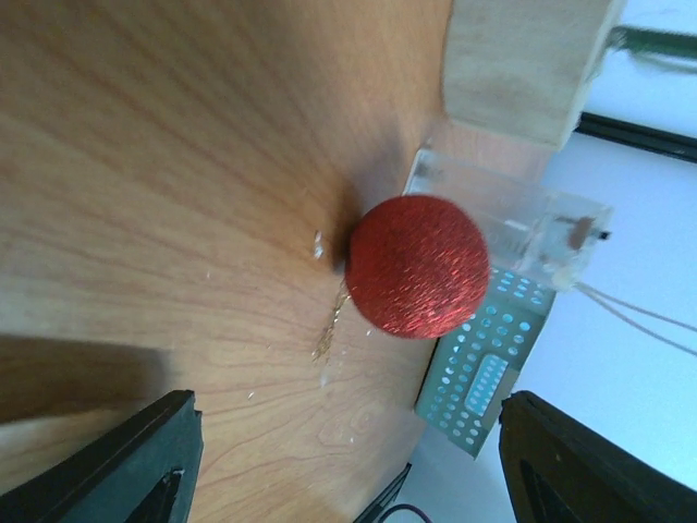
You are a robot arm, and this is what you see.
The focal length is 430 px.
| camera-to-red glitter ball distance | 0.126 m. |
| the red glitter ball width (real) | 0.045 m. |
